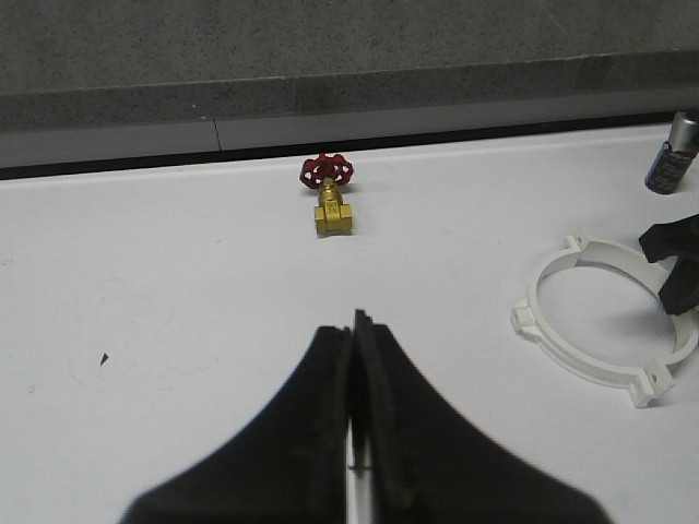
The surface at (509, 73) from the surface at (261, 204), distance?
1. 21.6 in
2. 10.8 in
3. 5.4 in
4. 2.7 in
2
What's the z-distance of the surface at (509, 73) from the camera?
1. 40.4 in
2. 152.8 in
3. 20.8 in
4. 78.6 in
3
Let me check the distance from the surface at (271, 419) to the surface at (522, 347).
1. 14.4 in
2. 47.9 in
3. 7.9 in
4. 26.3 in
1
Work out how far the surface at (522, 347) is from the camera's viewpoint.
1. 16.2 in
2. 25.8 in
1
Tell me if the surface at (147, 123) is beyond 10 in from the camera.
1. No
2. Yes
2
